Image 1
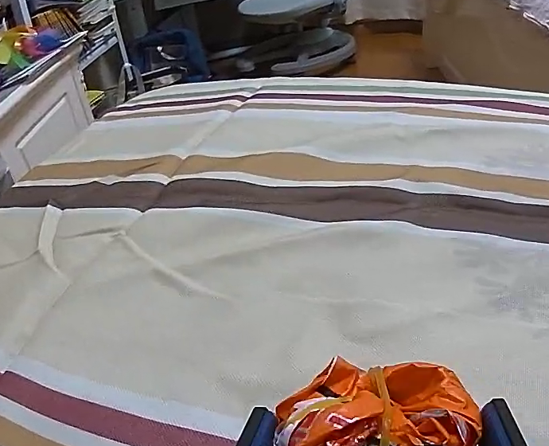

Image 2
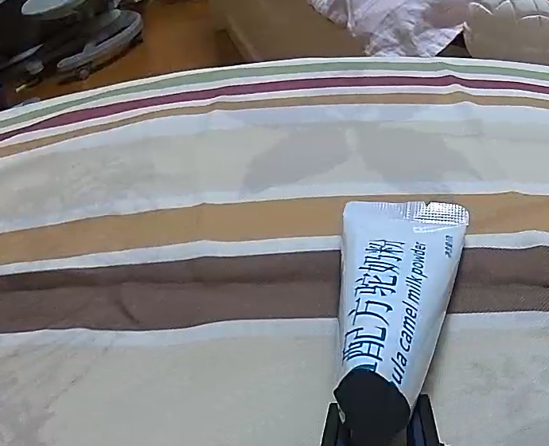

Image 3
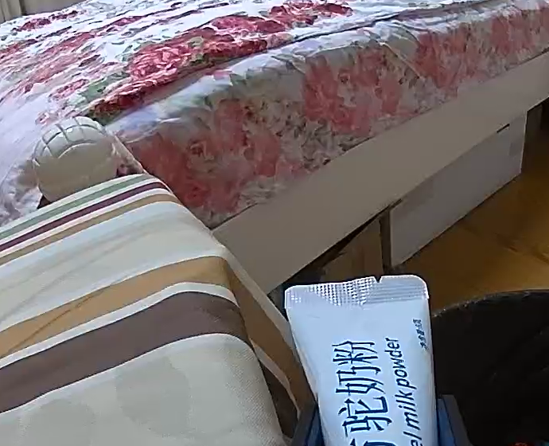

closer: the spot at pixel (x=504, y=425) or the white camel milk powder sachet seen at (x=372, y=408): The white camel milk powder sachet seen at (x=372, y=408).
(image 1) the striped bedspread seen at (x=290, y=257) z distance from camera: 21.9 cm.
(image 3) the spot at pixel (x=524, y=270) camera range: 107.2 cm.
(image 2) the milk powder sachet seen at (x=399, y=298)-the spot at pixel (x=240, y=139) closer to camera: The milk powder sachet seen at (x=399, y=298).
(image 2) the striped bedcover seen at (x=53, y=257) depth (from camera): 19.2 cm.
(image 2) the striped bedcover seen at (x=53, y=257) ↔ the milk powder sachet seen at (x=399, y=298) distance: 14.4 cm.
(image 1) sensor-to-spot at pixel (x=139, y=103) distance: 45.0 cm.
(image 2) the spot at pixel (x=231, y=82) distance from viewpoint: 28.2 cm.
